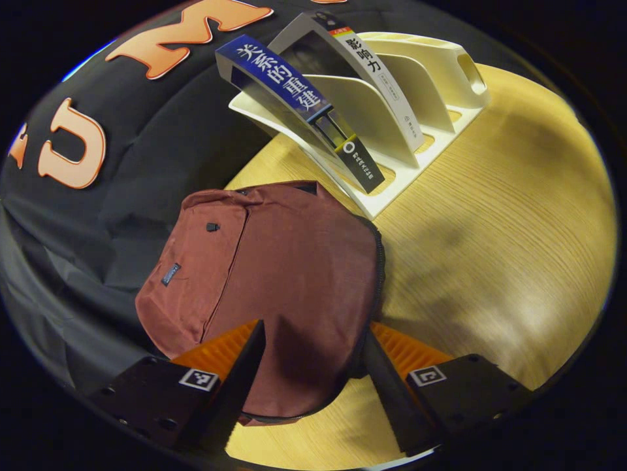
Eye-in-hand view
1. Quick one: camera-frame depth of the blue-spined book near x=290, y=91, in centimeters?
It's 13.3 cm away.
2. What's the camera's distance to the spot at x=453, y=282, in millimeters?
Roughly 144 mm from the viewpoint.
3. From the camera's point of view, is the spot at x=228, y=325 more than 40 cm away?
Nope.
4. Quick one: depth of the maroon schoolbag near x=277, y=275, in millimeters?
It's 198 mm away.
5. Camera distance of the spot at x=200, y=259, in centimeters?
27.9 cm, roughly.
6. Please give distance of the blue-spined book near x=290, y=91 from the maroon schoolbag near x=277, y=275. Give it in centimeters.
Looks like 19.0 cm.
